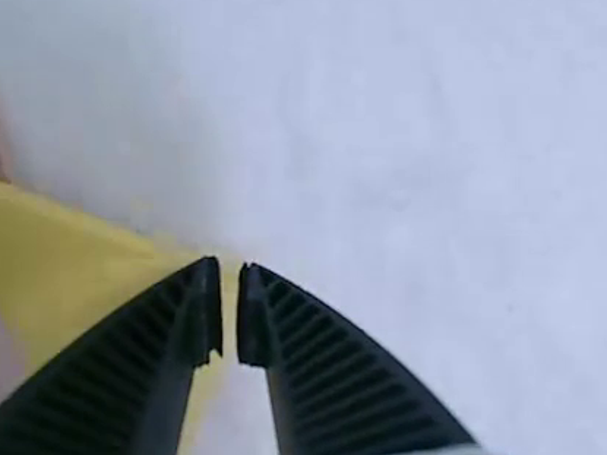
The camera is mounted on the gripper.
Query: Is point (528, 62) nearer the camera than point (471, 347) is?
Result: Yes.
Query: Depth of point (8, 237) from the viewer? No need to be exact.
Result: 15cm.
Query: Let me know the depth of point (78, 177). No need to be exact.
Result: 15cm.
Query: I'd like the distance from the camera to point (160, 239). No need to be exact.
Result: 15cm.
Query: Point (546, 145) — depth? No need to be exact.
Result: 15cm.
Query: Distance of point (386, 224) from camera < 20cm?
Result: Yes.
